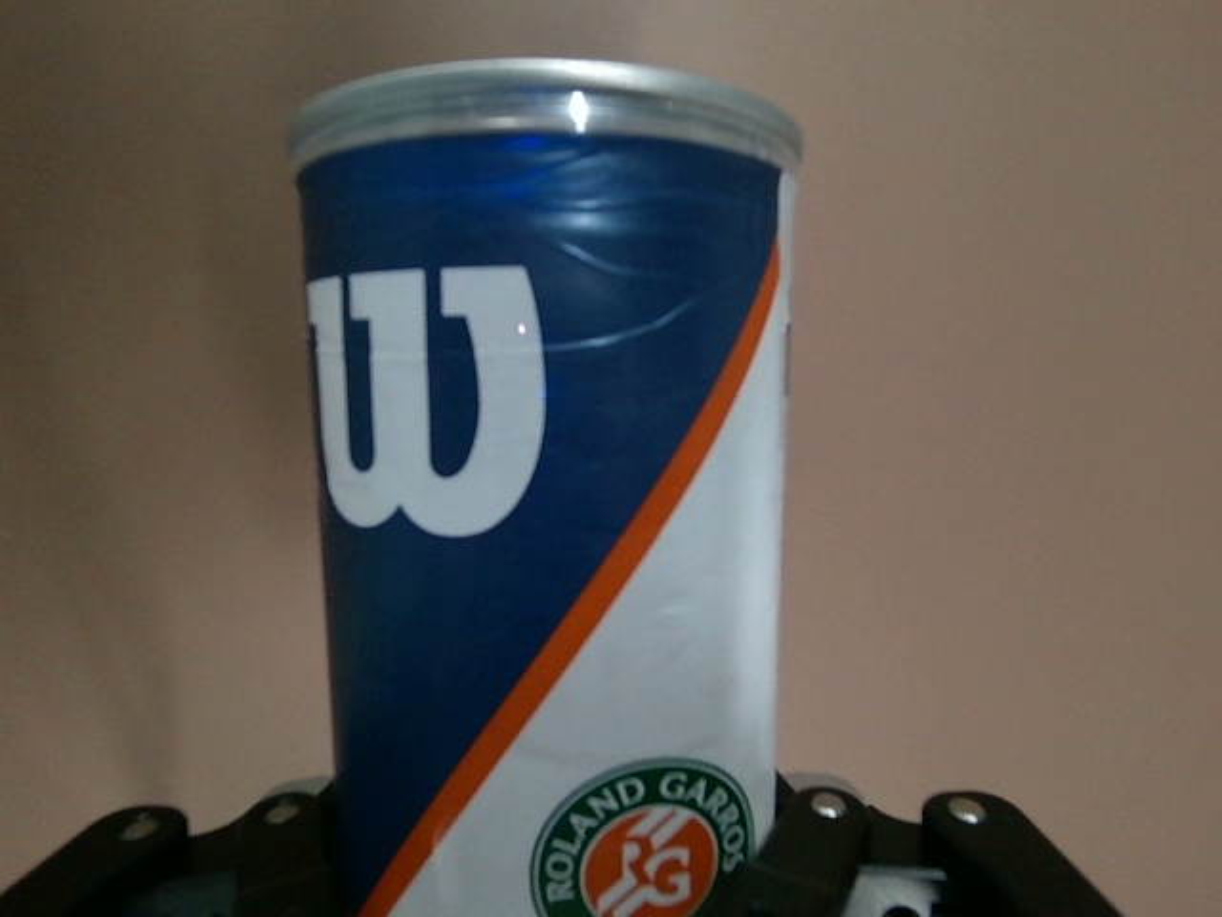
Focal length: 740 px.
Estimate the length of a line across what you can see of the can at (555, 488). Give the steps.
Real size ≈ 6.3 cm
Edges: (321, 488), (781, 488)
Size in pixels = 781 - 321 = 460 px
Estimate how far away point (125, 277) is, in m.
0.212
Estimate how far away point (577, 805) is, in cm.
9.1
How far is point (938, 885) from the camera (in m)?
0.093
